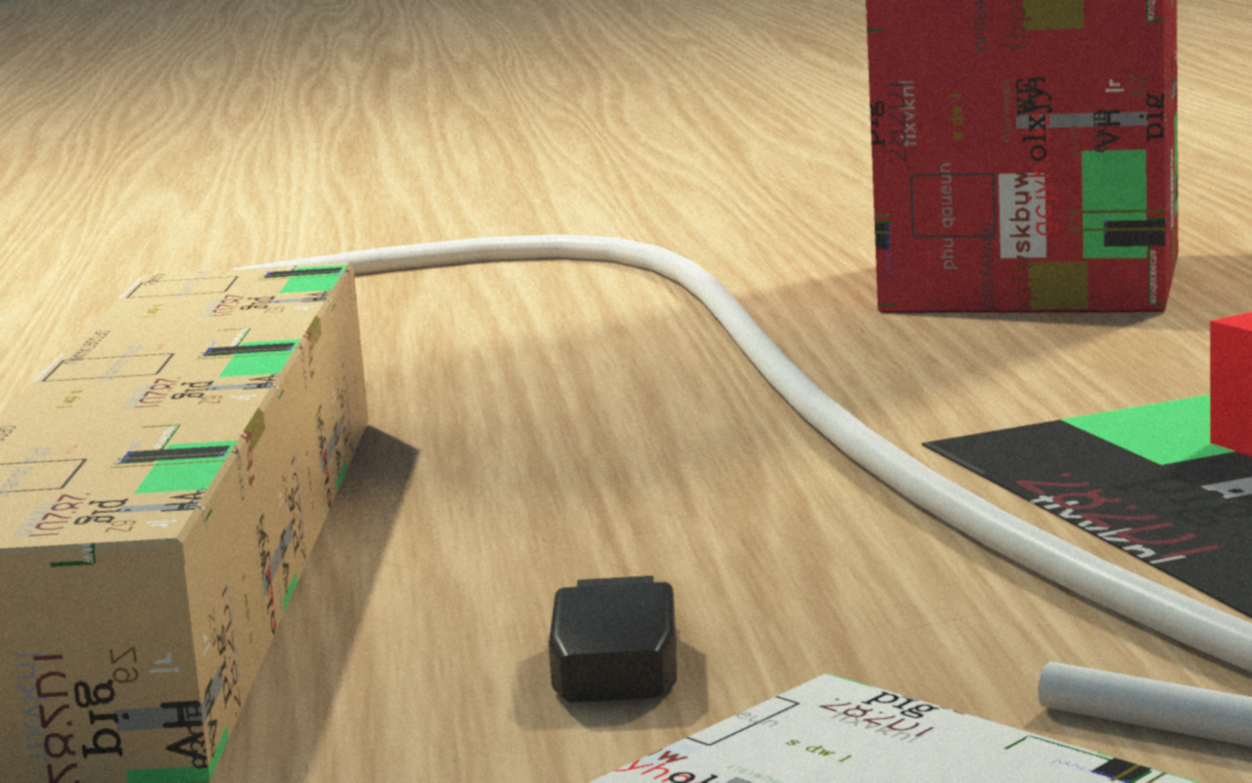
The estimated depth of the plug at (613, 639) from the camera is three hundred forty-eight millimetres.
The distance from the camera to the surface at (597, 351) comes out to five hundred sixty-four millimetres.
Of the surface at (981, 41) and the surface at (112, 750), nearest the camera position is the surface at (112, 750).
